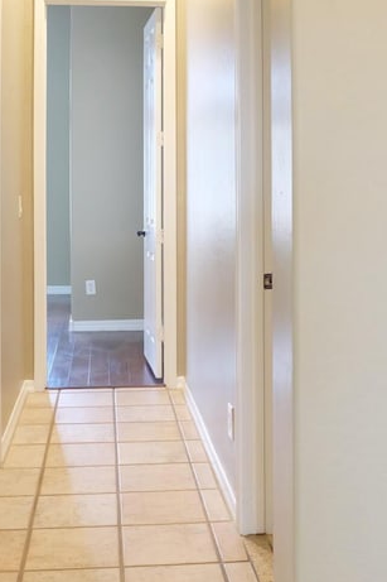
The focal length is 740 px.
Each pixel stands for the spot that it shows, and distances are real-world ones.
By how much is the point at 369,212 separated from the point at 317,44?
0.38 metres

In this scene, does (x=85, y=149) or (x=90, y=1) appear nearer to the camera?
(x=90, y=1)

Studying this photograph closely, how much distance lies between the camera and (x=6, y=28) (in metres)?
3.22

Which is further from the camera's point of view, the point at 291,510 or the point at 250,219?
the point at 250,219

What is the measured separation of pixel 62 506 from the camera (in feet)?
9.21

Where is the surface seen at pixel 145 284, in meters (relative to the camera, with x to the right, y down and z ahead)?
(-0.31, -0.05, 4.80)

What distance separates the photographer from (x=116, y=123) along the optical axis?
555 cm

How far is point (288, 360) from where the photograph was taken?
66.5 inches

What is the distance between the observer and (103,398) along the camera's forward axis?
13.4 ft

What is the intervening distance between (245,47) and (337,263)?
1.11 metres

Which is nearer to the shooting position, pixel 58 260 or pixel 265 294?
pixel 265 294

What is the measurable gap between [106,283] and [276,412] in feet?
13.2

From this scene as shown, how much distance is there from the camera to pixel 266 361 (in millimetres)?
2555

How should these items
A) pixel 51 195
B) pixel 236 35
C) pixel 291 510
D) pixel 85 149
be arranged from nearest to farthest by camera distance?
pixel 291 510, pixel 236 35, pixel 85 149, pixel 51 195

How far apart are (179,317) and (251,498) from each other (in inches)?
67.9

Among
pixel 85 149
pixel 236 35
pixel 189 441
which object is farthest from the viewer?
pixel 85 149

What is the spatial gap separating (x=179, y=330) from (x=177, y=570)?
192 centimetres

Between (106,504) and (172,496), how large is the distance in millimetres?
247

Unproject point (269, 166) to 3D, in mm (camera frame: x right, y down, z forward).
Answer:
(257, -424, 2467)

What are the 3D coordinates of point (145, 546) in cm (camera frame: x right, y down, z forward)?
(-16, 81, 256)

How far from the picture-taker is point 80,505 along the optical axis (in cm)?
282

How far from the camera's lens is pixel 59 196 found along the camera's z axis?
7.43m

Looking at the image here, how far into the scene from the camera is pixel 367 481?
1.70 meters
